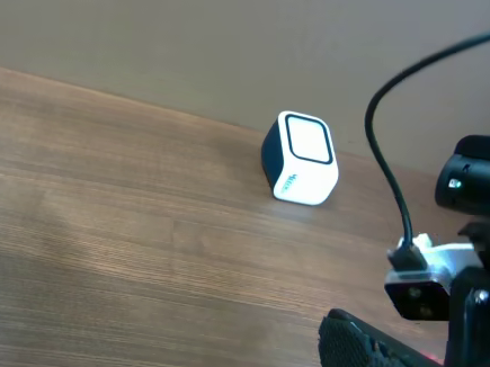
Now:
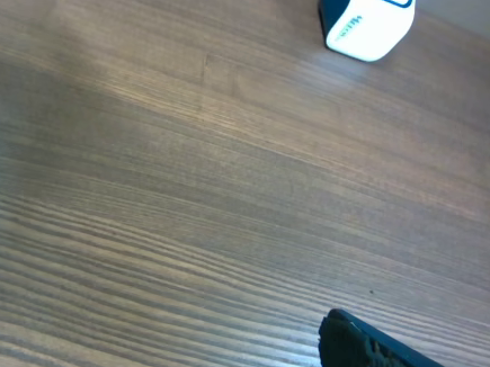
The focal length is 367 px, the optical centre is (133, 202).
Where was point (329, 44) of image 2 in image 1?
[277, 196]
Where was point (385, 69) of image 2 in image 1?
[330, 209]
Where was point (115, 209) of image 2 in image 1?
out of view
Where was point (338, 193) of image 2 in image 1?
[310, 334]
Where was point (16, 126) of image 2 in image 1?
[11, 313]
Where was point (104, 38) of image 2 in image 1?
[85, 221]
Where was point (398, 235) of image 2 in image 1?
out of view
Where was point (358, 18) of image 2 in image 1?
[294, 176]
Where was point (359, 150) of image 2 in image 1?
[322, 288]
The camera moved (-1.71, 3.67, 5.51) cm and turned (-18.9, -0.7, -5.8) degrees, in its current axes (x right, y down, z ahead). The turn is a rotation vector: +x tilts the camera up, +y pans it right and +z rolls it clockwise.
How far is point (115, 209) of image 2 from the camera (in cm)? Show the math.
Match in image 1: out of view, so can't triangulate
Depth ≈ 28.5 cm
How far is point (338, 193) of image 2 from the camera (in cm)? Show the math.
Match in image 1: (310, 334)
Lens distortion: small
Without the rotation = (310, 334) rotated by (18.9, 0.7, 5.8) degrees = (296, 224)
Shift in x = 296 − 338 = -42 px
Pixels from centre = 296 − 133 = 163 px
Depth = (focal length × move right − pixels from centre × move ahead) ÷ shift = (367 × (-1.71) − 163 × 5.51) ÷ (-42) = (-627.57 − 898.13) ÷ (-42) = -1525.7 ÷ (-42) = 36.3 cm
